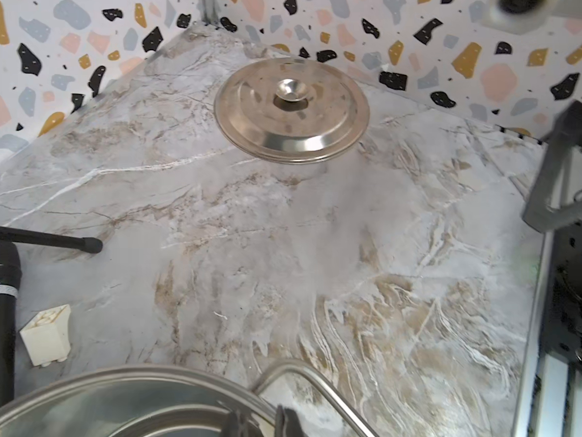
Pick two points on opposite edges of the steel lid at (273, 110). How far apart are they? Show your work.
Real size ≈ 26.4 cm
Opposite edges: (215, 110), (369, 110)
Size in pixels = 369 − 215 = 154 px
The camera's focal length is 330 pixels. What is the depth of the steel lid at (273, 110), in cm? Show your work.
Distance from the camera = focal length × real size / size in pixels = 330 × 26.4 / 154 = 56.6 cm
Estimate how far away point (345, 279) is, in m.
0.405
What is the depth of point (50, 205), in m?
0.456
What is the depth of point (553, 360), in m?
0.361
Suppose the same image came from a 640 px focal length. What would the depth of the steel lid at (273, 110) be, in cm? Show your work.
Distance from the camera = focal length × real size / size in pixels = 640 × 26.4 / 154 = 109.7 cm
